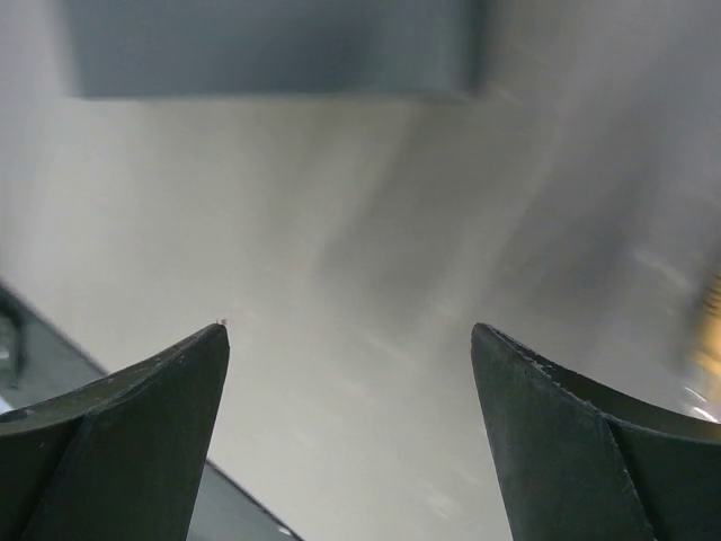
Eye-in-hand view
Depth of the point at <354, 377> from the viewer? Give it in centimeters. about 20.1 cm
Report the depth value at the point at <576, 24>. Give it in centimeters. about 12.5 cm
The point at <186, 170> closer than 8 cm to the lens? no
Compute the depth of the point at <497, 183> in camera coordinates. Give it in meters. about 0.148 m
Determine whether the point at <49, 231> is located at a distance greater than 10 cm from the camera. yes
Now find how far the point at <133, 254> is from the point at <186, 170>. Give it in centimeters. about 6.8 cm
